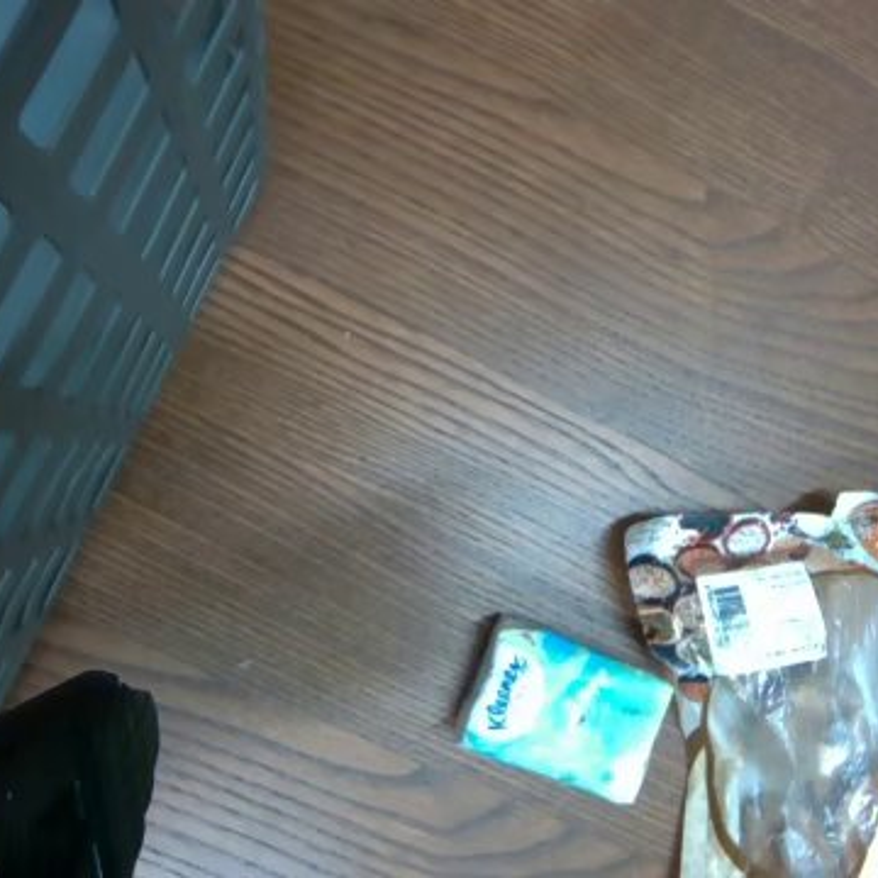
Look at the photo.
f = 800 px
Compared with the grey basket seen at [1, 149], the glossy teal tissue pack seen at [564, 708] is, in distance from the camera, farther.
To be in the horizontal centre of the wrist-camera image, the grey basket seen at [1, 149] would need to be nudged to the right.
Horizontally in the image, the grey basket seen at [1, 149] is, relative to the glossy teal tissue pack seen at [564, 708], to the left.
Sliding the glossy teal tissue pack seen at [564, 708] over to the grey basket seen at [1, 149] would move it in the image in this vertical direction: up.
